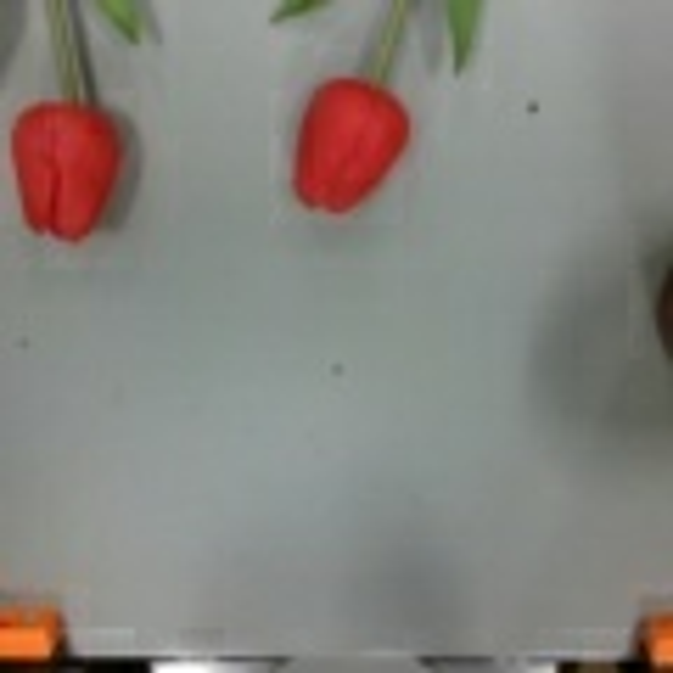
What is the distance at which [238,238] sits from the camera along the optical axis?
318mm

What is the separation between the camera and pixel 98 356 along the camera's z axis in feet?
1.106

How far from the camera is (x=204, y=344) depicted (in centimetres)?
33.5

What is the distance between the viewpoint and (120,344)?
1.099ft

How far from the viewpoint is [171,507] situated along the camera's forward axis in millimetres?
365

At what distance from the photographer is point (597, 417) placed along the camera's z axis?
0.348m

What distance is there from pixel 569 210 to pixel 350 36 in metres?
0.100

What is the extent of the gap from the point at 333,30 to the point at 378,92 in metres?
0.031

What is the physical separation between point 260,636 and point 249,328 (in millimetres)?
153

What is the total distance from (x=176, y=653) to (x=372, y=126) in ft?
0.853

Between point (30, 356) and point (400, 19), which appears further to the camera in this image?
point (30, 356)

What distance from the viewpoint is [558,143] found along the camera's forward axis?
30.4 cm

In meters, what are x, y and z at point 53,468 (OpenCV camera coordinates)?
(-0.130, 0.044, 0.357)

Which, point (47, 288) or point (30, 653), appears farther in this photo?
point (30, 653)

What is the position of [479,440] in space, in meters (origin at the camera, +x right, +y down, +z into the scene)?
(0.048, 0.032, 0.352)

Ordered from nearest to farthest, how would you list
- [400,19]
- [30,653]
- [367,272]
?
[400,19]
[367,272]
[30,653]

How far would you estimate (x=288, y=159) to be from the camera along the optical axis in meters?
0.306

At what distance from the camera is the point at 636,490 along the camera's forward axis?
0.362 meters

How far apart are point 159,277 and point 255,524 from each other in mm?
116

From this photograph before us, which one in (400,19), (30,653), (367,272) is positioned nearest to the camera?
(400,19)

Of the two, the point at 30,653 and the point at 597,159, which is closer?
the point at 597,159

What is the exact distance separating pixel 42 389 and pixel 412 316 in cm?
15.1

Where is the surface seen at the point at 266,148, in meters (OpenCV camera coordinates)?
(-0.035, -0.077, 0.304)
